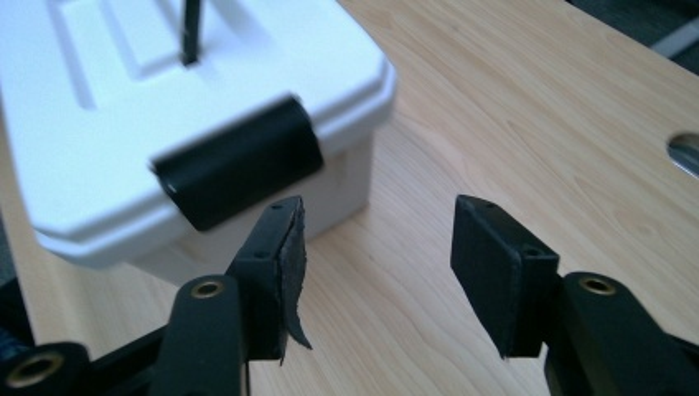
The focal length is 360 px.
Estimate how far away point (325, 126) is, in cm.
17.1
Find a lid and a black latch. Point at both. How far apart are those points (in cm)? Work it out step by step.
Lid: pixel (107, 103), depth ≈ 17.0 cm
Black latch: pixel (225, 174), depth ≈ 15.5 cm
Difference across the image ≈ 7.1 cm
Depth difference = 17.0 − 15.5 = 1.5 cm
Total distance = √(difference across the image² + depth difference²) = √(7.1² + 1.5²) = 7.3 cm
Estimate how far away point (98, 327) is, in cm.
26.1
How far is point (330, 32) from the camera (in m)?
0.185
